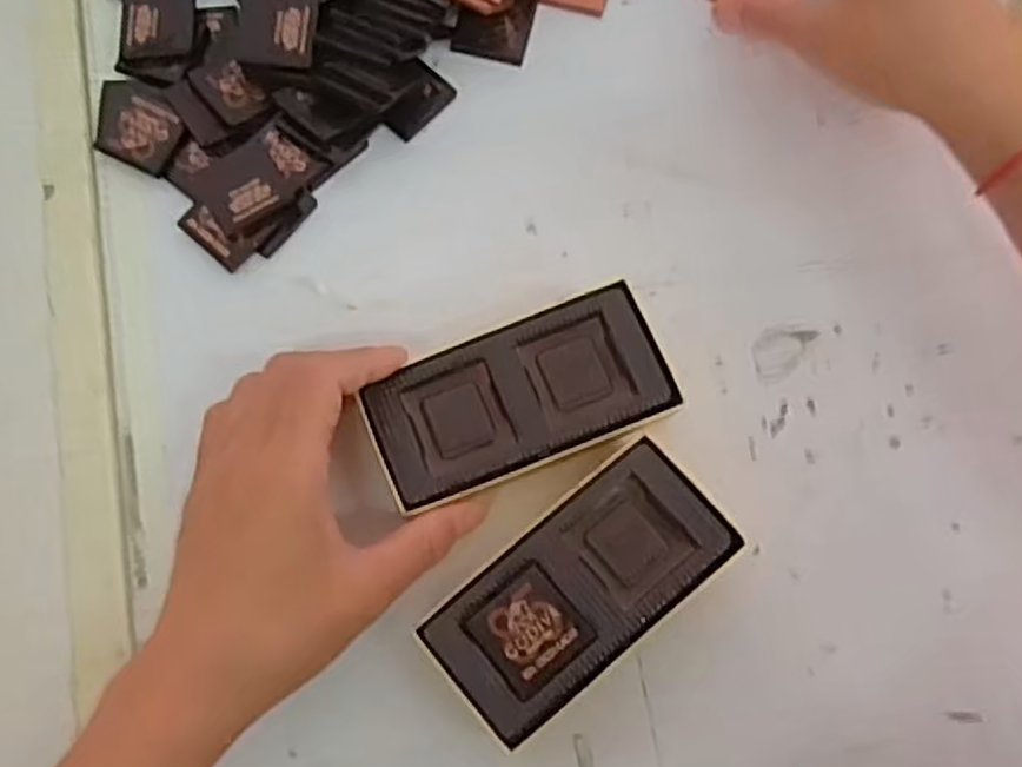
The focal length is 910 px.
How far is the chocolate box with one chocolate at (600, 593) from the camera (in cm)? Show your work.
Edge pixels: (462, 696), (697, 487)
Actual span: about 11.7 cm
Span in pixels = sqrt((697 - 462)^2 + (696 - 487)^2) = 314 px
Distance = focal length * actual span / span in pixels = 910 * 11.7 / 314 = 33.9 cm
